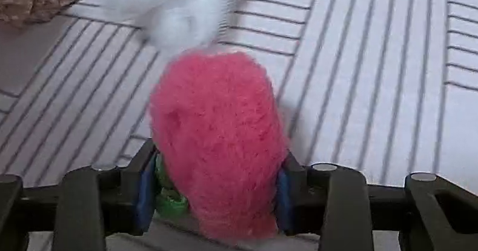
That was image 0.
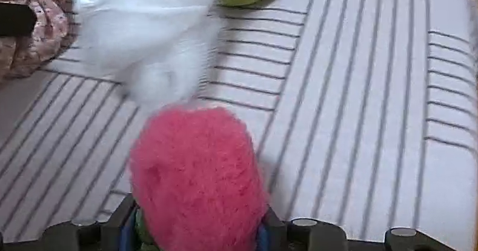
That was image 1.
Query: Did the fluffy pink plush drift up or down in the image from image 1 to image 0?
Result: Up
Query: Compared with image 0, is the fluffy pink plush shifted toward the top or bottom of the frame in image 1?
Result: Bottom
